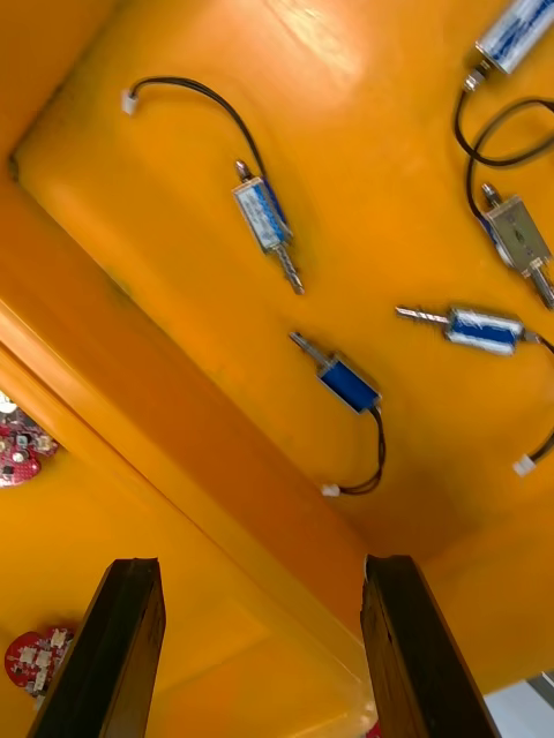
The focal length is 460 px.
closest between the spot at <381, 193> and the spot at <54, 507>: the spot at <381, 193>
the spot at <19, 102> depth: 7 in
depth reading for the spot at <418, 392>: 9 in
